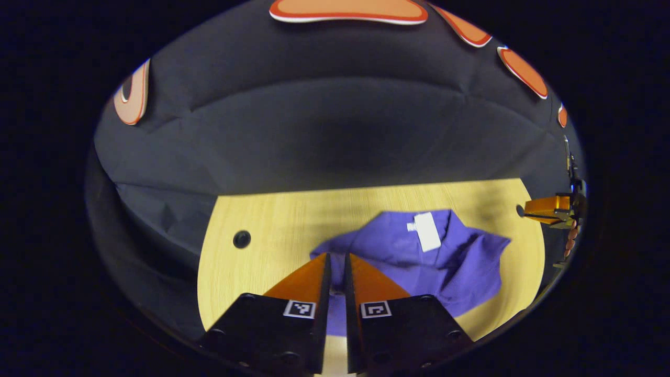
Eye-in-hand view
I'd like the distance from the camera to the pale wooden bench near (x=246, y=277). Use m. Answer in a sentence.
The pale wooden bench near (x=246, y=277) appears at a camera distance of 0.344 meters.

How far does the camera sit from point (x=365, y=226)? Use m. Answer in a sentence.
Along the camera's viewing axis, point (x=365, y=226) is 0.413 meters out.

Which is closer to the camera if you compare the white tag near (x=426, y=232) and point (x=310, y=220)? Answer in a sentence.
Measured from the camera, the closer of the white tag near (x=426, y=232) and point (x=310, y=220) is the white tag near (x=426, y=232).

